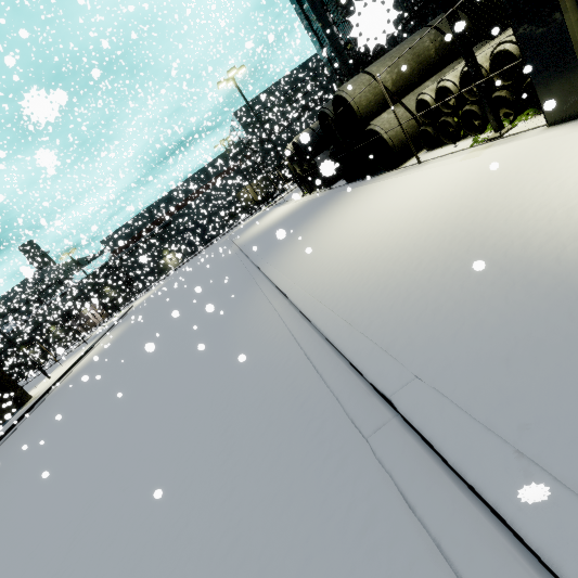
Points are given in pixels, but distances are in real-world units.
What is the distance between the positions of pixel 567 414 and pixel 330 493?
193 cm

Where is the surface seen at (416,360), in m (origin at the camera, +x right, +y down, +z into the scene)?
(1.27, 0.72, 3.44)

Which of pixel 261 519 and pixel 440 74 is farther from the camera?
pixel 440 74

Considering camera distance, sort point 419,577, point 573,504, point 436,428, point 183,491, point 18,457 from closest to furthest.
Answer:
1. point 573,504
2. point 419,577
3. point 436,428
4. point 183,491
5. point 18,457

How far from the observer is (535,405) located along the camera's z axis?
7.72 ft

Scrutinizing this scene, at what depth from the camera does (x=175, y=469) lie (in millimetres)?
4921

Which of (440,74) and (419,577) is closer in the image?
(419,577)

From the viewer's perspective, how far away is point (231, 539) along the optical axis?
3.23 m

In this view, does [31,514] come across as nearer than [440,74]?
Yes

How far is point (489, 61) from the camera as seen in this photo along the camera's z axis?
345 inches

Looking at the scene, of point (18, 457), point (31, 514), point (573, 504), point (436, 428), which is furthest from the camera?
point (18, 457)

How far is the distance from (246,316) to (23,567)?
6.36 m

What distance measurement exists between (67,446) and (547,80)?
1396 centimetres

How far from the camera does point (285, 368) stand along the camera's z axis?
18.2ft

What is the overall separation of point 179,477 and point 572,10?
31.4 ft

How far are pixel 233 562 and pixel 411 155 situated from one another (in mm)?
14188

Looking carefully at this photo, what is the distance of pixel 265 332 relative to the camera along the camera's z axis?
24.7 ft

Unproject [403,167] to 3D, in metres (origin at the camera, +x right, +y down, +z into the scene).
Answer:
(4.16, -4.39, 12.93)

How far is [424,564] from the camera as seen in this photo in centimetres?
217

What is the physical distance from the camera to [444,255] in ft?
16.4

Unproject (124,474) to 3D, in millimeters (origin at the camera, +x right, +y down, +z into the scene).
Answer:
(-2827, 3180, 5742)

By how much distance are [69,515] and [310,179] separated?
74.3ft

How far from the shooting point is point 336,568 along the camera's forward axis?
8.02 ft
